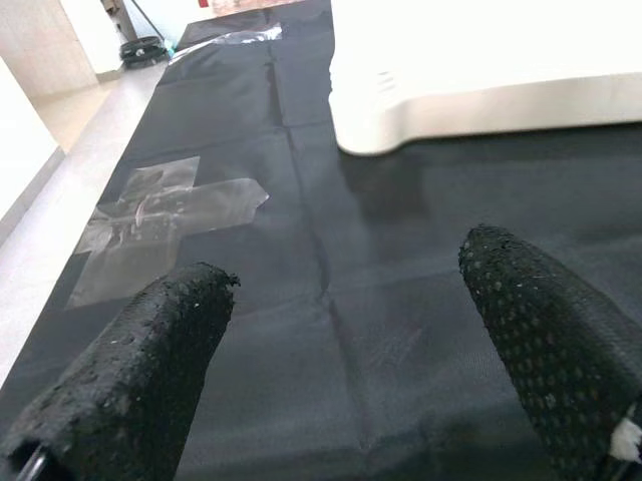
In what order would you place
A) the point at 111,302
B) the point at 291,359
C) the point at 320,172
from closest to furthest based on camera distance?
the point at 291,359, the point at 111,302, the point at 320,172

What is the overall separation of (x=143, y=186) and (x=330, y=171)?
14.4 centimetres

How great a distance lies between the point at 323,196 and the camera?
26.4 centimetres

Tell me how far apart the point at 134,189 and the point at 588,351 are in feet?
1.027

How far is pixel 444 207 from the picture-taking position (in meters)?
0.236

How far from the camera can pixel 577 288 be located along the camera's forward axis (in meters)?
0.070

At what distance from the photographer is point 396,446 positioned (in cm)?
14.8

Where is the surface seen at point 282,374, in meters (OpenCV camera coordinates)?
(-0.016, 0.057, 0.175)

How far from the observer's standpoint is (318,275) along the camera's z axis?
0.213 m

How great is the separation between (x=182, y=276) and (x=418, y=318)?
0.126 meters

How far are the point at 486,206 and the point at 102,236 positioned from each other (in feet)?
0.791

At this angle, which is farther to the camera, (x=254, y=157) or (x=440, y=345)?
(x=254, y=157)

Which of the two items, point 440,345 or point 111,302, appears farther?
point 111,302

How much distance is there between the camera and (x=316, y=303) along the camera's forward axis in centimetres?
19.9

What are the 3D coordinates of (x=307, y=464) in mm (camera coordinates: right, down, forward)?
(-5, 82, 149)

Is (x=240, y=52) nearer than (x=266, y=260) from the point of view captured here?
No

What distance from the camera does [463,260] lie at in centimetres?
10.0

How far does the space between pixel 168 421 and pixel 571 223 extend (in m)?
0.215

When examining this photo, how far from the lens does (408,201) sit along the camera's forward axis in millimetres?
246

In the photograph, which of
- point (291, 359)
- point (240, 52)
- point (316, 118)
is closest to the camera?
point (291, 359)

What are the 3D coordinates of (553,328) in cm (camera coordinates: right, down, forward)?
(3.9, 1.5, 6.8)

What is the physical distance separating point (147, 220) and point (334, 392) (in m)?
0.181

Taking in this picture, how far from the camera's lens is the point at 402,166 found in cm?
27.4
